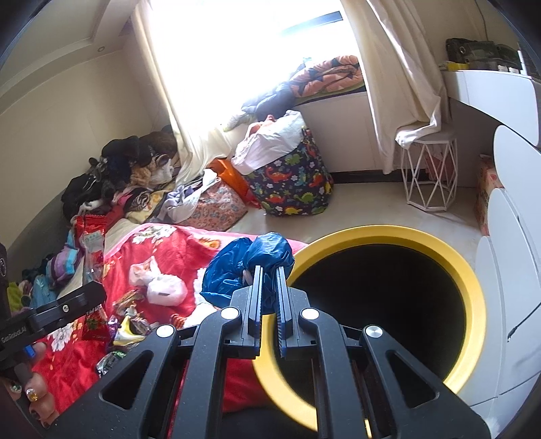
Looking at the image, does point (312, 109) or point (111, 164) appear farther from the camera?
point (111, 164)

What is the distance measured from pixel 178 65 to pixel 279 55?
36.49 inches

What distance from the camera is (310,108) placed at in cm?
122.1

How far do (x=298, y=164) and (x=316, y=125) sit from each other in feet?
1.311

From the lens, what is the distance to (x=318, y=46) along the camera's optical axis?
1090mm

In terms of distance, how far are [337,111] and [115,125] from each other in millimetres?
2467

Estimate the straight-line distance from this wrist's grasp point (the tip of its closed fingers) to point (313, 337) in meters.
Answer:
0.062

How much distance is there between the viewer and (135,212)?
1493 millimetres

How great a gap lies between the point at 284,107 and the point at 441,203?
115.3 cm

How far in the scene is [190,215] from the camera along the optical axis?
54.61 inches

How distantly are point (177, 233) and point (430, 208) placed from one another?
1189 mm

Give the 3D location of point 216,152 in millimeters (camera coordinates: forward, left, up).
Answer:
(1712, 459, 604)

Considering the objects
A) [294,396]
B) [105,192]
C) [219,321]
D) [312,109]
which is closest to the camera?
[219,321]

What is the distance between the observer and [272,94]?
4.223 feet

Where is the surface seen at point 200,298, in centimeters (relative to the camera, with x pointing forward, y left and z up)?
(28.6, 10.4, -11.7)

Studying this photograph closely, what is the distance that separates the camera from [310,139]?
118.1 cm

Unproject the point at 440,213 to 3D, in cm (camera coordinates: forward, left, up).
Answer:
(83.9, -92.8, 4.5)

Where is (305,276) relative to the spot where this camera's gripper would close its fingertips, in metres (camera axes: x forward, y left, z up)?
(0.147, -0.048, -0.039)

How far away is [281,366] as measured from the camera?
18.0 cm

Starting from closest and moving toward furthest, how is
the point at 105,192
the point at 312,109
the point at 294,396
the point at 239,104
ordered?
1. the point at 294,396
2. the point at 312,109
3. the point at 105,192
4. the point at 239,104

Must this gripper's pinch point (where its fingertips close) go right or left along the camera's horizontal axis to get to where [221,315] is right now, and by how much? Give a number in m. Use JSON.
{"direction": "left", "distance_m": 0.020}

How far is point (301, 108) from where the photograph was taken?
124.4 centimetres

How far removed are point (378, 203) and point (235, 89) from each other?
5.132 feet

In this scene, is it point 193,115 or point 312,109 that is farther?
point 193,115

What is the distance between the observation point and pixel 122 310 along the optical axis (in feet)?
0.969

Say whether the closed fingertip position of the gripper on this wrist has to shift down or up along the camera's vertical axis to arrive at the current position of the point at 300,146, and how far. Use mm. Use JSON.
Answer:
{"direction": "up", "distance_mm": 458}

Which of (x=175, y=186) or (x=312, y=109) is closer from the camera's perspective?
(x=312, y=109)
